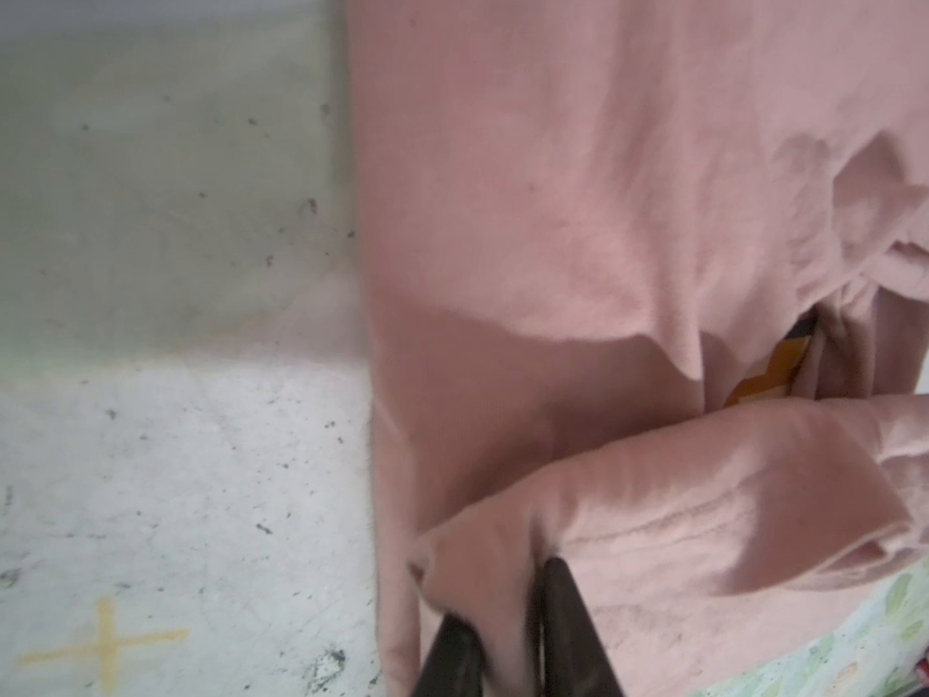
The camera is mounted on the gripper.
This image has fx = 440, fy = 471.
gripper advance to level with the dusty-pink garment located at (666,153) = 41 millimeters.
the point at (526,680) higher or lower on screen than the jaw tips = Lower.
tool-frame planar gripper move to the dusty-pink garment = 34 millimeters to the right, 78 millimeters up.
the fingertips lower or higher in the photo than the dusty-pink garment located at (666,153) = Lower.
